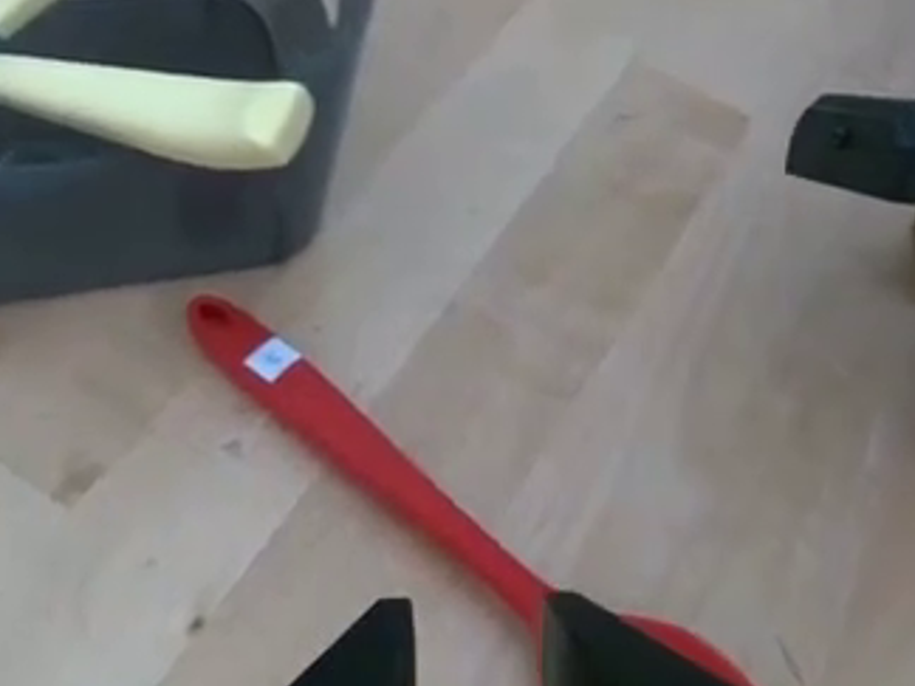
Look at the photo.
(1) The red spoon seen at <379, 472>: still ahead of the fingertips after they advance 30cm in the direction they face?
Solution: No
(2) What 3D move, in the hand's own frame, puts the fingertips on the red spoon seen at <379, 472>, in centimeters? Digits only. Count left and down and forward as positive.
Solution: 1.2, 2.8, 12.8
